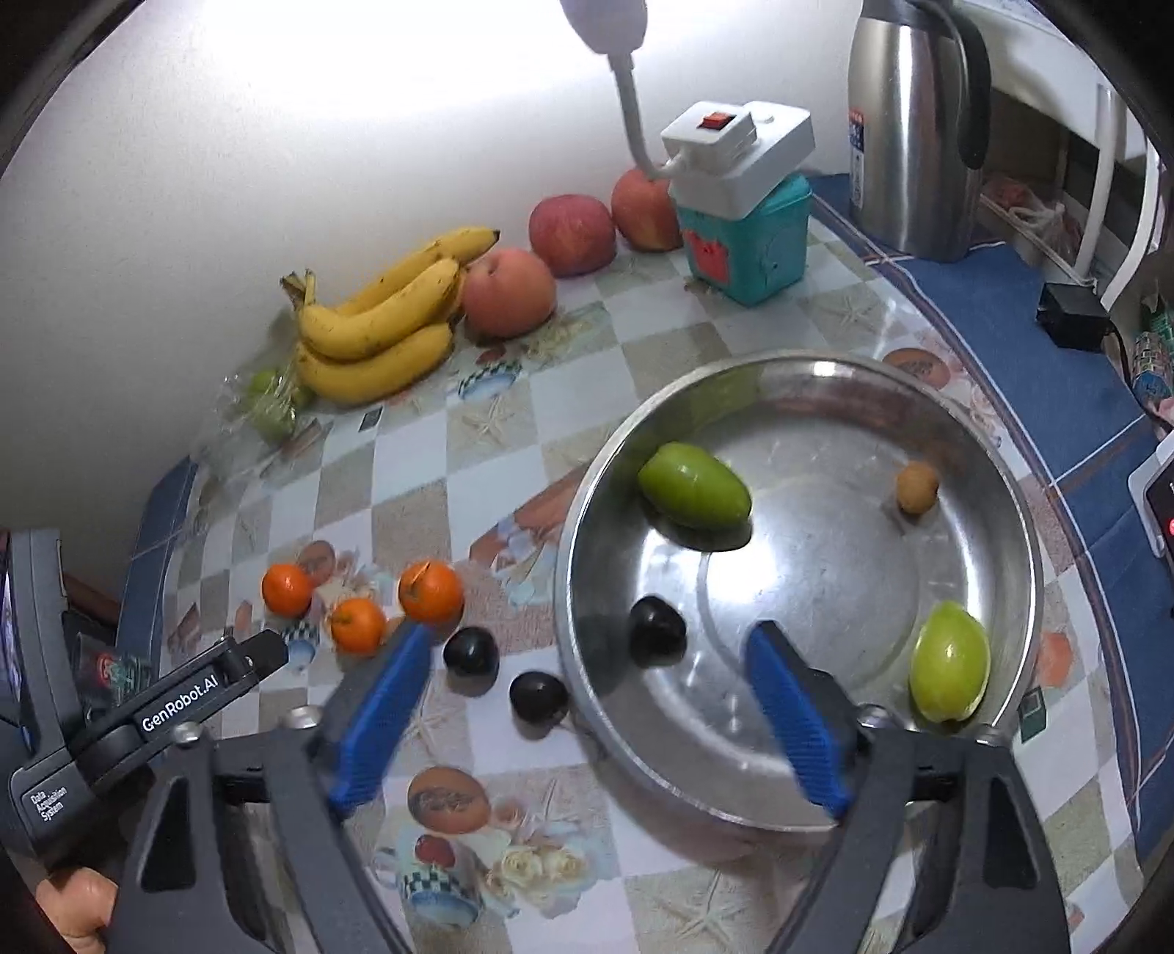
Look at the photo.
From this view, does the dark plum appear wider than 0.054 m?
no
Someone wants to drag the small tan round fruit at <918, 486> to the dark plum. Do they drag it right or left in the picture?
left
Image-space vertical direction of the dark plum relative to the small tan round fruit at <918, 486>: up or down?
down
